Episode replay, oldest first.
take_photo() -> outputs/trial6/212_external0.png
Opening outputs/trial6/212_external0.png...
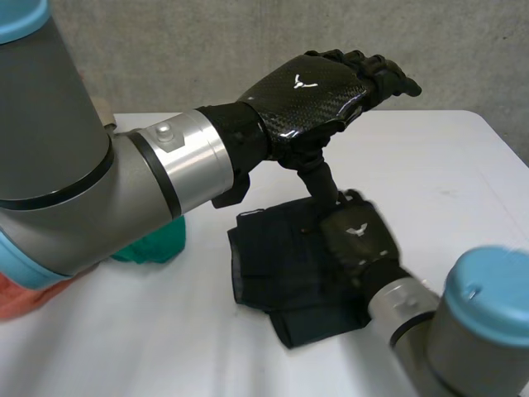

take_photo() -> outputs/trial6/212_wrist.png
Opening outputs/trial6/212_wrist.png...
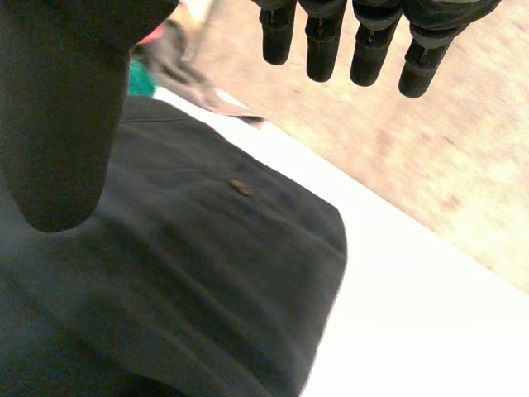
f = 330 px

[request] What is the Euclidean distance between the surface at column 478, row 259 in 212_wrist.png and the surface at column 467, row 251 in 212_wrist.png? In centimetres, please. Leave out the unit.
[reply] 2.4
